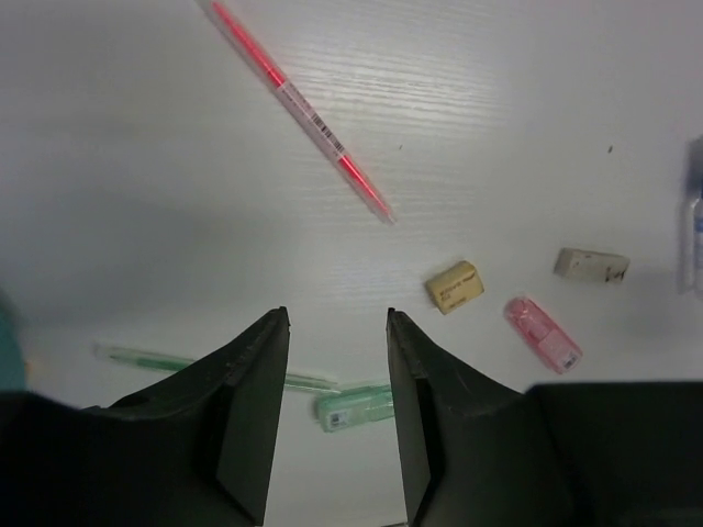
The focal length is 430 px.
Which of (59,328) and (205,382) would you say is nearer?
(205,382)

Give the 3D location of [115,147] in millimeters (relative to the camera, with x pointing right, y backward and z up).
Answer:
(-119, -211, 57)

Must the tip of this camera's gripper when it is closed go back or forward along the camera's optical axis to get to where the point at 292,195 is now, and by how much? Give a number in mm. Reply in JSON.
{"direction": "forward", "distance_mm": 93}

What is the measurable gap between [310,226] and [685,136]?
26.7 centimetres

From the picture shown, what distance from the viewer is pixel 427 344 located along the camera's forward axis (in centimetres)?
10.7

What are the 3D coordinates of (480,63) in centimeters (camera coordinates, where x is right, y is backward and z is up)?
(7.0, -24.0, 11.3)

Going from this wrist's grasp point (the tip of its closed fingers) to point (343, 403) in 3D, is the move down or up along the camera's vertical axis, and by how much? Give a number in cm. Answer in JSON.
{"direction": "down", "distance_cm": 7.8}

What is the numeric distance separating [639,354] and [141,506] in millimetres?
423

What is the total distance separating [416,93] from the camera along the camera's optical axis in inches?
9.36

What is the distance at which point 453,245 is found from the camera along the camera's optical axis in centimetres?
28.1

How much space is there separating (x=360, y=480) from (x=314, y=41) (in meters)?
0.31

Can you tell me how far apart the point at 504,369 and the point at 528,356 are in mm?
22

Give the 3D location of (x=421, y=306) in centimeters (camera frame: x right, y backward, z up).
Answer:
(4.5, -29.4, -2.9)

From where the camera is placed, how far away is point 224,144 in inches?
8.78

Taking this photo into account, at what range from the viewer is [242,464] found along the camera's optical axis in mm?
86

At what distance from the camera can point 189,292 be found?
0.816ft

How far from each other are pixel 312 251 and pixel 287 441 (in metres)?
0.15

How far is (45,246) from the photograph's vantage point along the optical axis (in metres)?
0.22

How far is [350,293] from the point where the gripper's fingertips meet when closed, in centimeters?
12.7

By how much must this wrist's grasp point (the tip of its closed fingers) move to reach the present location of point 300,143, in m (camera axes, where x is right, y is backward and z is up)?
(-0.023, -0.083, 0.084)

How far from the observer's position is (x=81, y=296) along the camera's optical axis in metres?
0.23

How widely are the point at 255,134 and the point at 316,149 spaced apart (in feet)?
0.11

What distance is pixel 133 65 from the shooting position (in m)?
0.20

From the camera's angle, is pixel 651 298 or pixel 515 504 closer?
pixel 515 504

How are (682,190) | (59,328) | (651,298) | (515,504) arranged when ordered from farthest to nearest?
(651,298), (682,190), (59,328), (515,504)

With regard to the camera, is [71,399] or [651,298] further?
[651,298]

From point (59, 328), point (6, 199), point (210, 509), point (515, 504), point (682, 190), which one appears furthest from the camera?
point (682, 190)
